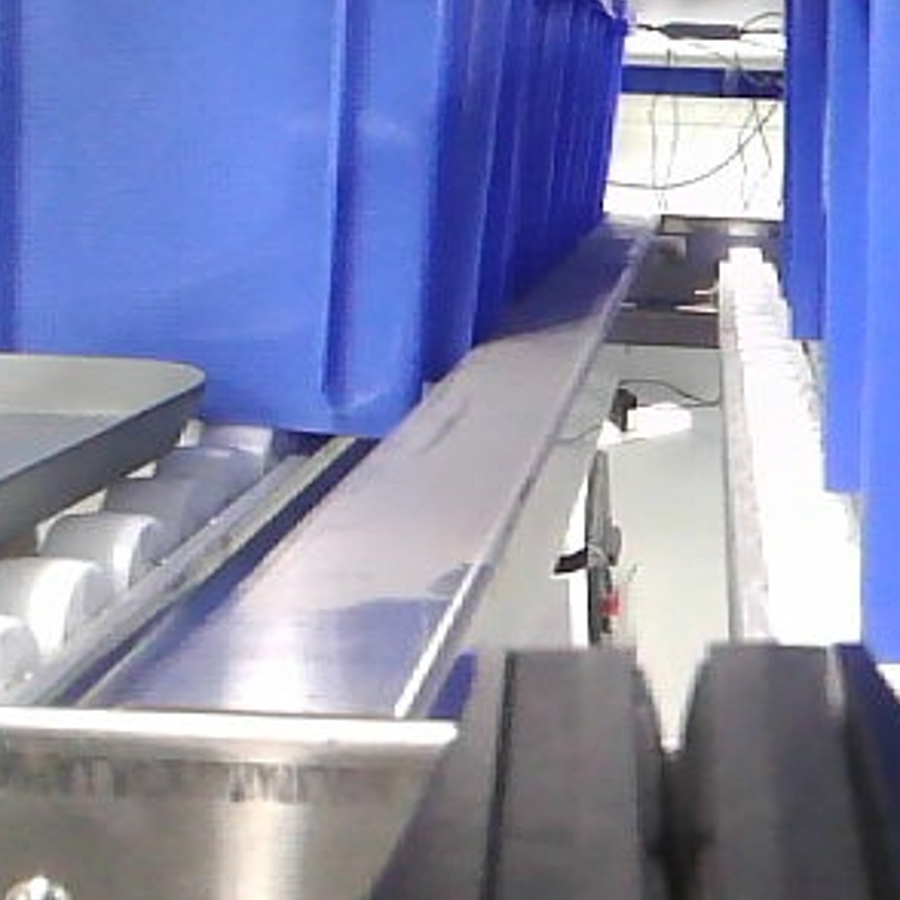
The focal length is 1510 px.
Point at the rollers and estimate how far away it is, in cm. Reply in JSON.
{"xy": [32, 586], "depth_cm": 31.6}
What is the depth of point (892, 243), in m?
0.23
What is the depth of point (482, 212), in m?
0.49
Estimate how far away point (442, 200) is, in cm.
46.4
